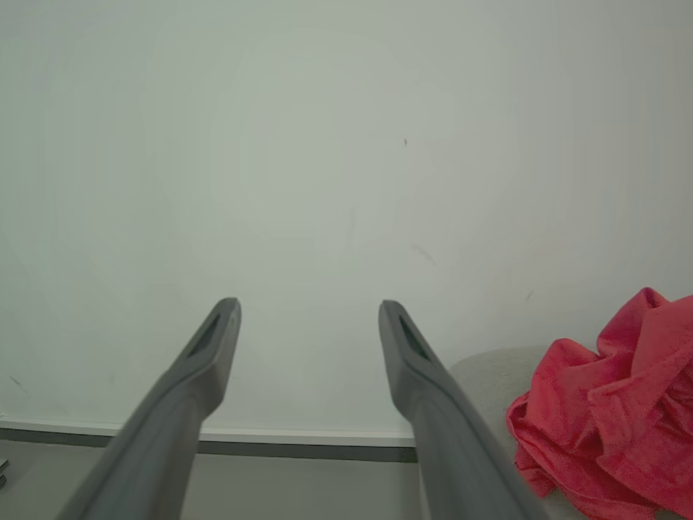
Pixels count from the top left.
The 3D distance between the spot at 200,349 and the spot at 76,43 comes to 64.4 centimeters.
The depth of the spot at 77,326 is 64.4 centimeters.
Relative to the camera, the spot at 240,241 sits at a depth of 57.0 centimeters.
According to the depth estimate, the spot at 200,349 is 8.5 centimeters from the camera.
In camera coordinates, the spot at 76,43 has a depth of 49.2 centimeters.
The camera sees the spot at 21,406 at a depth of 72.7 centimeters.
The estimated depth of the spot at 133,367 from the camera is 66.5 centimeters.
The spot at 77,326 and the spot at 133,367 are 13.8 centimeters apart.
